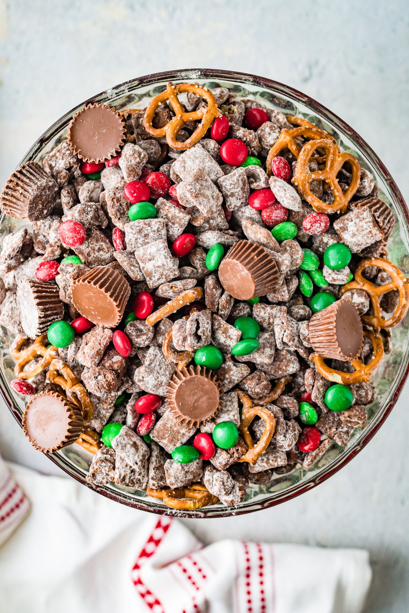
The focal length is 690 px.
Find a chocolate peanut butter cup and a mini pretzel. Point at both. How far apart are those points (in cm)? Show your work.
Chocolate peanut butter cup: at (51, 422), depth ≈ 33.9 cm
Mini pretzel: at (181, 114), depth ≈ 34.1 cm
Offset across the image ≈ 16.5 cm
Depth offset = 34.1 − 33.9 = 0.2 cm
Distance = √(offset across the image² + depth offset²) = √(16.5² + 0.2²) = 16.5 cm
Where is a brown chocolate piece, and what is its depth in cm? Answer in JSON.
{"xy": [247, 271], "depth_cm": 31.8}
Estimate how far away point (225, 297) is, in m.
0.34
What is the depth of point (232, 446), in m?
0.33
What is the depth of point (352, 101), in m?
0.45
